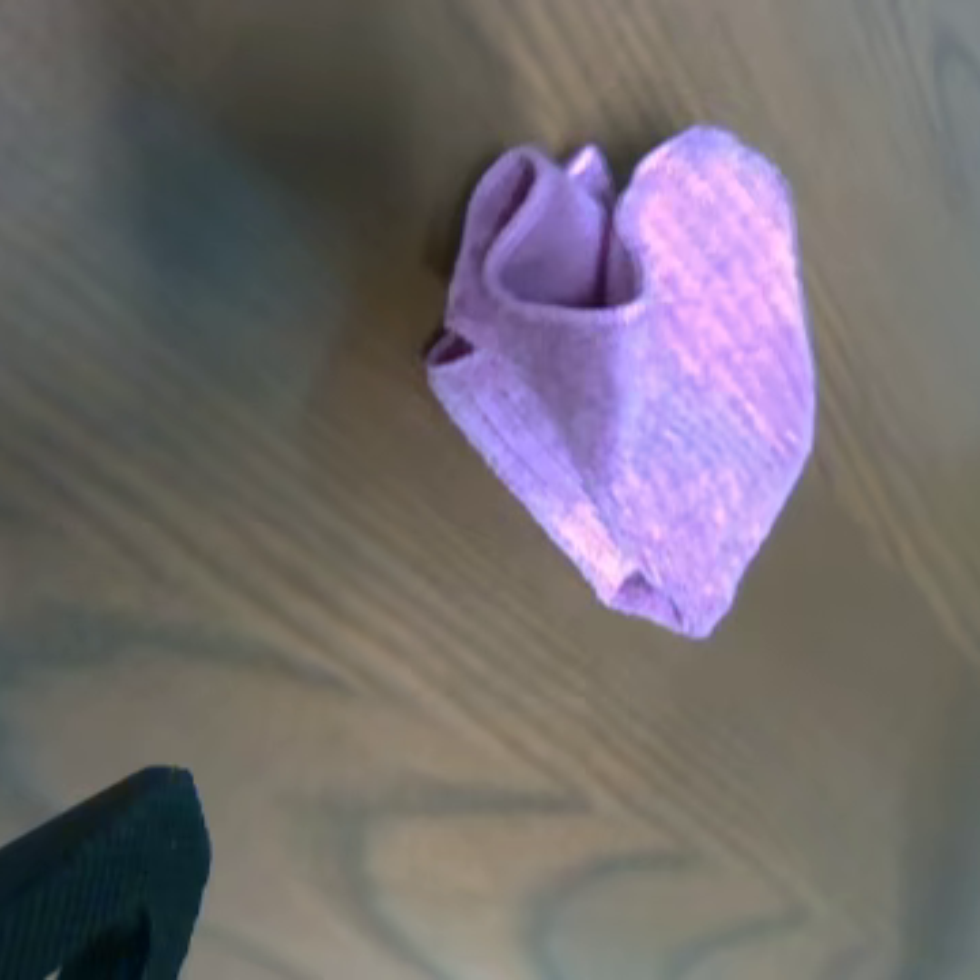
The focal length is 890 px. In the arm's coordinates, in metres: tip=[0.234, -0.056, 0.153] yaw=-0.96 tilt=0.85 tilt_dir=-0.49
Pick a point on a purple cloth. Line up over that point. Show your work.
Purple cloth: pixel (619, 357)
Where the gripper would land: (106, 577)
Offset right in the picture ≈ 0.101 m
Offset up in the picture ≈ 0.053 m
Picture right, in the arm's axes = (cos(yaw), sin(yaw)) = (cos(-0.96), sin(-0.96)) = (0.574, -0.819)
Picture up, in the arm's axes = (-sin(yaw), cos(yaw)) = (0.819, 0.574)
Move = offset right * picture right + offset up * picture up = 0.101 * (0.574, -0.819) + 0.053 * (0.819, 0.574) = (0.101, -0.052) m
New position = tip + move = (0.234, -0.056) + (0.101, -0.052) = (0.335, -0.108) m
Length of the move = sqrt(0.101^2 + (-0.052)^2) = 0.114 m
Lined up to begin with (within 0.02 m)? 0.114 >= 0.02, so no
